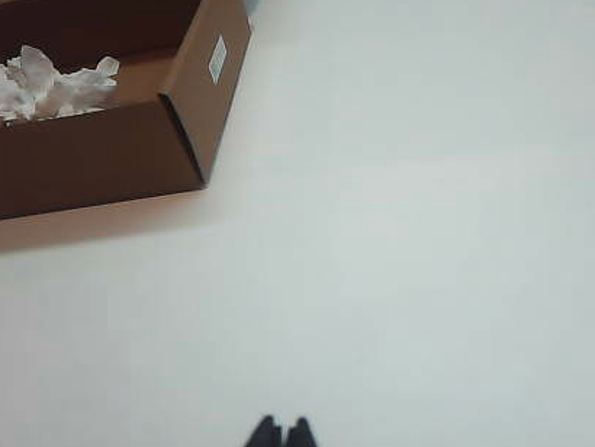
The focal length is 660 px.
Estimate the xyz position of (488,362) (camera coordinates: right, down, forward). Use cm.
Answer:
(7.2, 5.2, 24.8)

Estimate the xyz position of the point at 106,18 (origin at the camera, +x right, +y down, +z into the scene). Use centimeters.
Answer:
(-14.4, -15.6, 50.8)

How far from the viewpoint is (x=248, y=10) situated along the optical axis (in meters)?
0.536

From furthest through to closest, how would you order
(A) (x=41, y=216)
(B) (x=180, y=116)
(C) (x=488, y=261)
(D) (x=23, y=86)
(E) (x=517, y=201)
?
(D) (x=23, y=86), (A) (x=41, y=216), (B) (x=180, y=116), (E) (x=517, y=201), (C) (x=488, y=261)

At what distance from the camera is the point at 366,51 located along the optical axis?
0.440 m

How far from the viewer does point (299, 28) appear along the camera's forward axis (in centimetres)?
49.1

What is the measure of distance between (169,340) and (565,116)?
228mm

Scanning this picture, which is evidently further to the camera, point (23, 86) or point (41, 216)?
point (23, 86)

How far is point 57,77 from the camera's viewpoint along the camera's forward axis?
422 millimetres

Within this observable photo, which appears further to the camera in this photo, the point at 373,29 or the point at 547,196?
the point at 373,29

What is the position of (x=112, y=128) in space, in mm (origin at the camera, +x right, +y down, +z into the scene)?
(-96, -50, 349)

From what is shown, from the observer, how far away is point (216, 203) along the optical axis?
362 millimetres

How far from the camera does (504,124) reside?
1.137ft

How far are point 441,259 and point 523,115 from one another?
0.361 feet

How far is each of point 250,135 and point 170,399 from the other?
0.586 ft

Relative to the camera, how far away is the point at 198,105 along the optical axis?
37.2 centimetres

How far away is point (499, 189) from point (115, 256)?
0.652ft

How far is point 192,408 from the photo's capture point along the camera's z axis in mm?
271

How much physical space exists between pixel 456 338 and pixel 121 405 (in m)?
0.139

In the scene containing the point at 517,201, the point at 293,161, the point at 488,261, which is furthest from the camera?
the point at 293,161

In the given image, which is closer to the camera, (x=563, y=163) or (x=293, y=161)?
(x=563, y=163)

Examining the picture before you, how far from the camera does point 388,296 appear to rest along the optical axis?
11.19 inches

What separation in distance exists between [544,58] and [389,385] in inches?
9.14
